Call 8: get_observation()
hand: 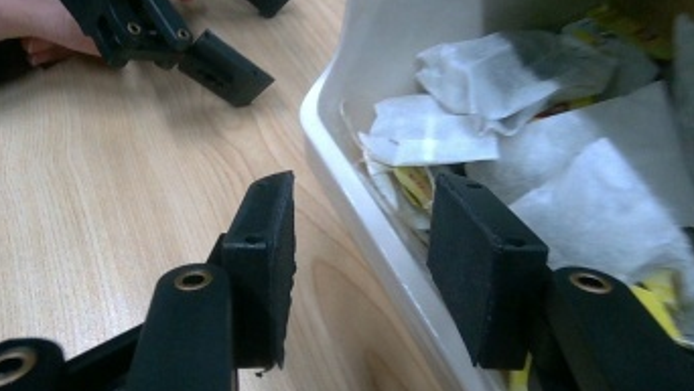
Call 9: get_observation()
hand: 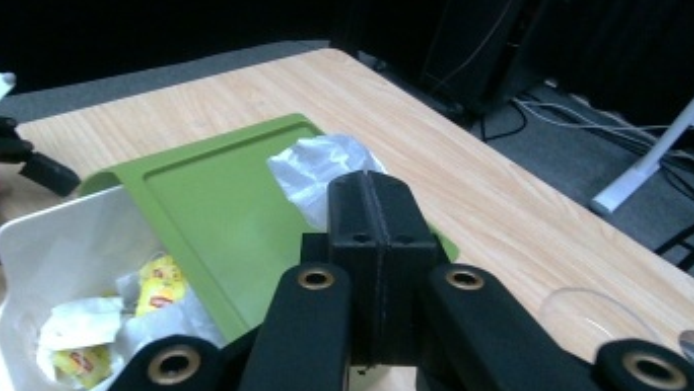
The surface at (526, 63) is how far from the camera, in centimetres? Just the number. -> 166.7
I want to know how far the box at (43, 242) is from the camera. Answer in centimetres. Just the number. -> 21.1
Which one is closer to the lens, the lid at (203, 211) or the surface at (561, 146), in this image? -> lid at (203, 211)
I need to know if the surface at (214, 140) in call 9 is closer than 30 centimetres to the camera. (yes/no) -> Yes
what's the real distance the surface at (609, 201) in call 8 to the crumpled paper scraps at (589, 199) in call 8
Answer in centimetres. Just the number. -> 0.4
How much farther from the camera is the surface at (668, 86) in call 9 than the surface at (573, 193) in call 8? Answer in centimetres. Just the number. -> 170.4
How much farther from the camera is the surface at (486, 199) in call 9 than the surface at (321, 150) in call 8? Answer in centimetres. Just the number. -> 33.2
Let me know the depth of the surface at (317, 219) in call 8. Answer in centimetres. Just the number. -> 18.6
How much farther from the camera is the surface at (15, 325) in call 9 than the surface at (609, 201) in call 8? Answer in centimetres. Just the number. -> 10.1
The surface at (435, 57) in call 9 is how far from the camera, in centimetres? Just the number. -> 154.4
